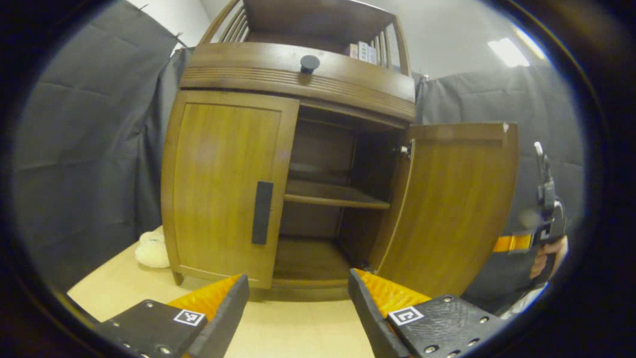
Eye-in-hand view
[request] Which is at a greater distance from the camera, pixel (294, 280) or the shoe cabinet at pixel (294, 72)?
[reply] pixel (294, 280)
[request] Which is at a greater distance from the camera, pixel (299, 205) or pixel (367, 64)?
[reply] pixel (299, 205)
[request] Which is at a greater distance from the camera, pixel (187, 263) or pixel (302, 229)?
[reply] pixel (302, 229)
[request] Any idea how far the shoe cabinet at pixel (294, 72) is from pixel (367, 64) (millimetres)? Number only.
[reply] 178
